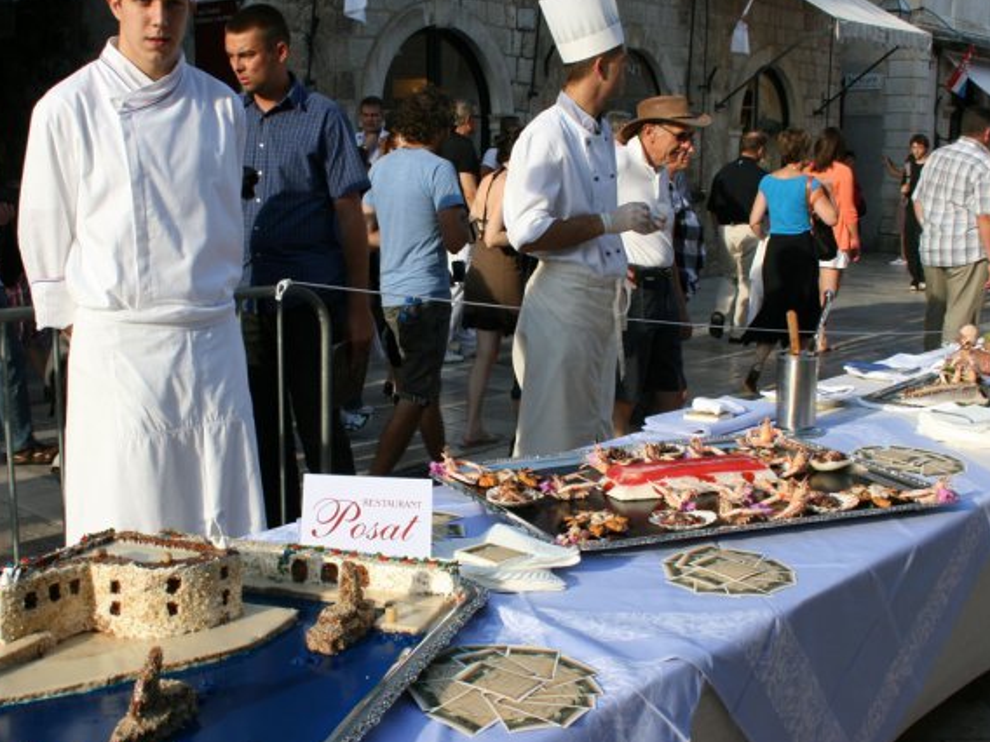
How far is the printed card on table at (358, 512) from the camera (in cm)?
214.3
